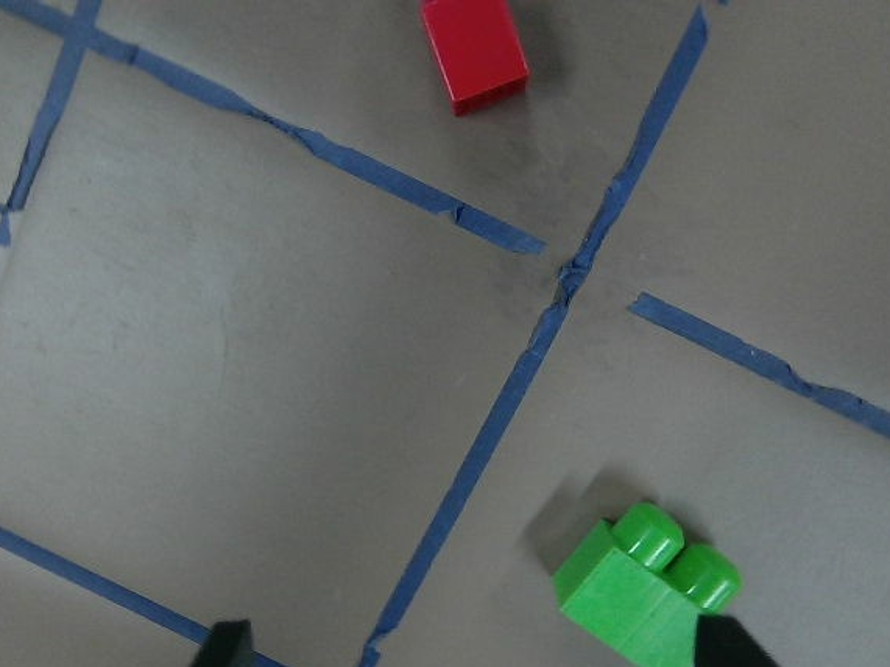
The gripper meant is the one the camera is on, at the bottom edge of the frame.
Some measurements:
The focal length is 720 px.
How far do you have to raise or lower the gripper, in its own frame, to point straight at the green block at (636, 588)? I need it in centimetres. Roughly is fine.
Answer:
down 5
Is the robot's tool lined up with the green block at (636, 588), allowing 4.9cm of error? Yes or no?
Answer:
No.
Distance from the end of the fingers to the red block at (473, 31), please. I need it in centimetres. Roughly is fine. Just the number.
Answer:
21
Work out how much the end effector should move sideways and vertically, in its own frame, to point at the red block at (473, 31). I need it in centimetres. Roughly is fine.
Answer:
right 1; up 17
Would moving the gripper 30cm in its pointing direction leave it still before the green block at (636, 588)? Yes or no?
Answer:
No.
